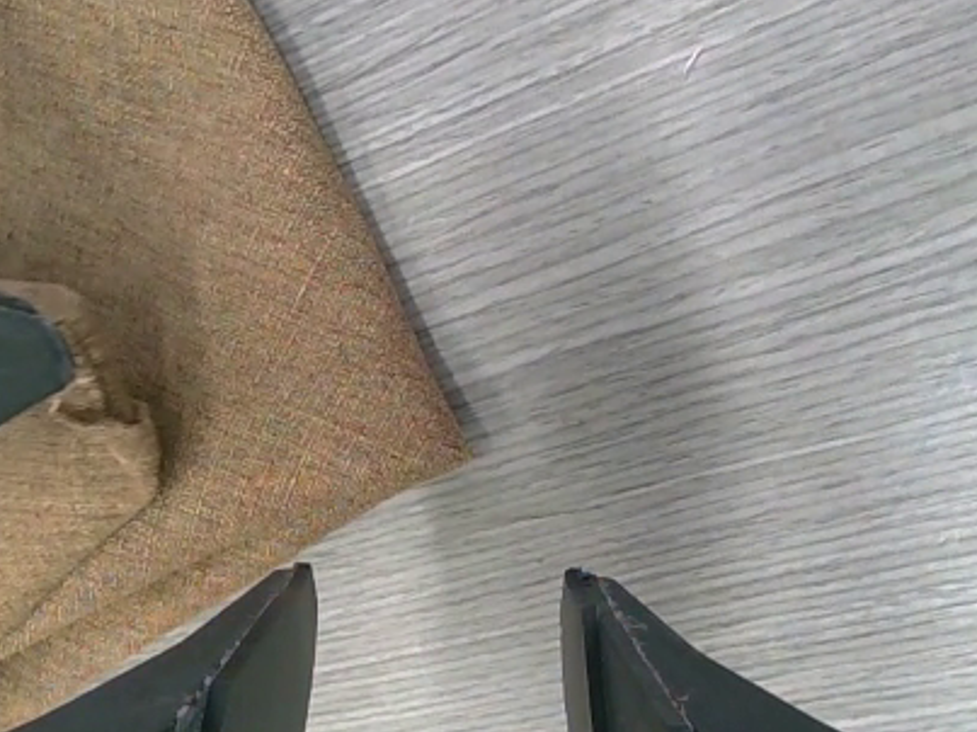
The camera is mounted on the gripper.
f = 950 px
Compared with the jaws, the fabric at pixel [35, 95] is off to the left.
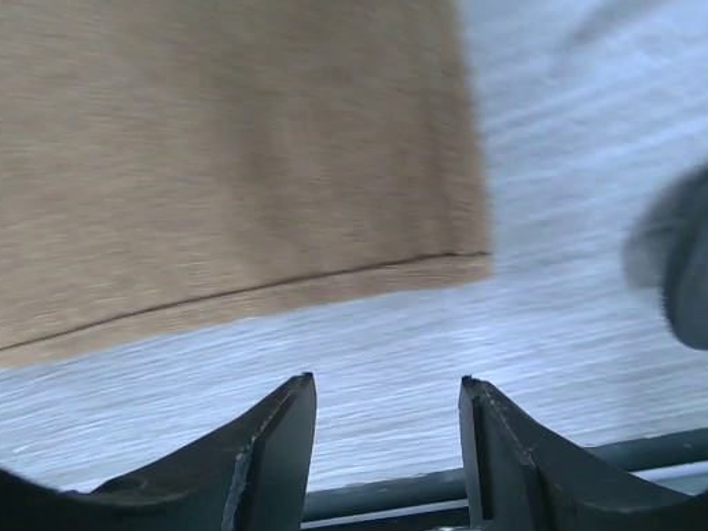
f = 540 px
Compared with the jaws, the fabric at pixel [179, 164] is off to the left.
